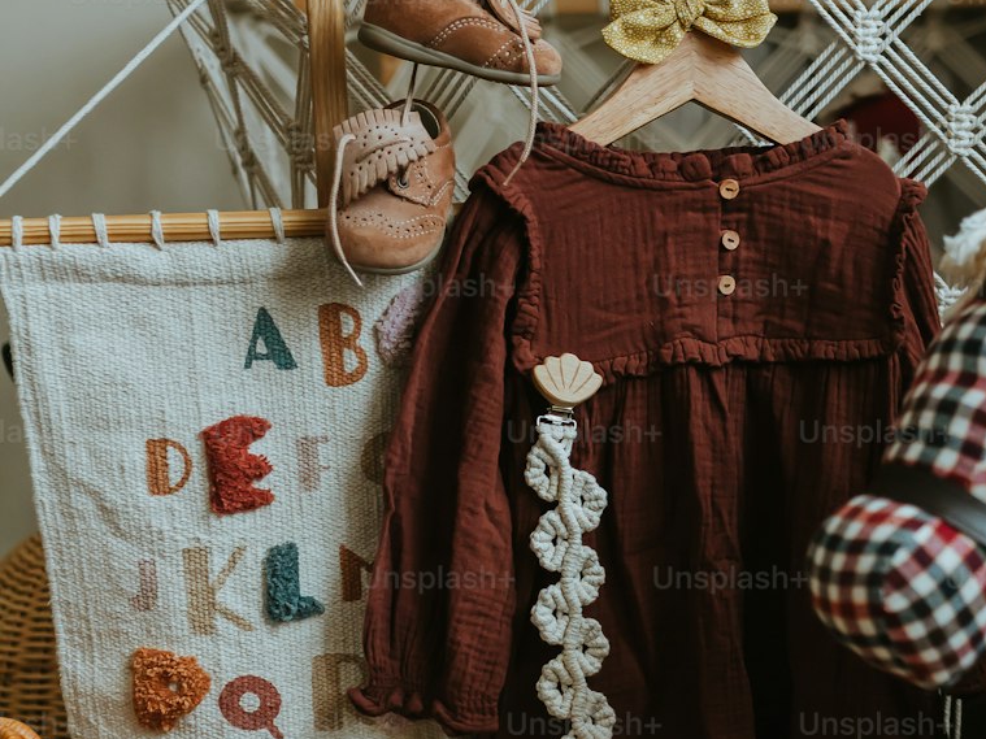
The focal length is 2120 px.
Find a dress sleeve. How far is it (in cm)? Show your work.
Location: (448, 496)
Endpoints: (425, 714), (480, 188)
Span in the image = √((480 − 425)² + (714 − 188)²) = 529 px
True span ≈ 30.8 cm
Depth = focal length × true span ÷ span in the image = 2120 × 30.8 ÷ 529 = 123.4 cm
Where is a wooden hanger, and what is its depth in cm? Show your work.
Location: (691, 83)
Endpoints: (573, 122), (815, 122)
Span in the image = 815 − 573 = 242 px
True span ≈ 14.1 cm
Depth = focal length × true span ÷ span in the image = 2120 × 14.1 ÷ 242 = 123.5 cm
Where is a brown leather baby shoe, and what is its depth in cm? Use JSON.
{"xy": [456, 24], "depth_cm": 116.7}
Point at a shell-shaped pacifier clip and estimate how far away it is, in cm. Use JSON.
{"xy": [577, 679], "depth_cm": 125.9}
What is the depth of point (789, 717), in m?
1.31
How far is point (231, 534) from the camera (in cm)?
125.9
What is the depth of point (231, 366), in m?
1.25
